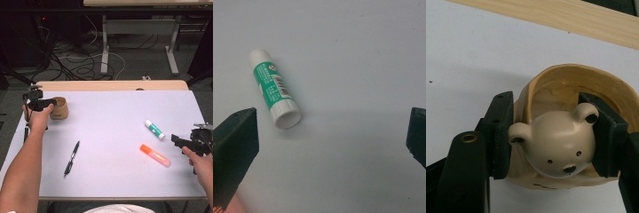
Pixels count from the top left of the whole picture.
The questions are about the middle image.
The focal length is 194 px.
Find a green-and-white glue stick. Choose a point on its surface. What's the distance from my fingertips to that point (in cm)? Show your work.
Where the fingertips would meet: at (330, 117), depth ≈ 11.2 cm
Green-and-white glue stick: at (274, 89), depth ≈ 17.6 cm
Forward = object depth - fingertip depth = 17.6 - 11.2 = 6.4 cm
Right of the fingertips ≈ -4.5 cm
Down from the fingertips ≈ -2.2 cm
Distance = sqrt(forward^2 + right^2 + down^2) = sqrt(6.4^2 + (-4.5)^2 + (-2.2)^2) = 8.1 cm
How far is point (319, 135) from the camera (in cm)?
17.0
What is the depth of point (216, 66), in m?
0.255
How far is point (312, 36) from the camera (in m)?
0.242
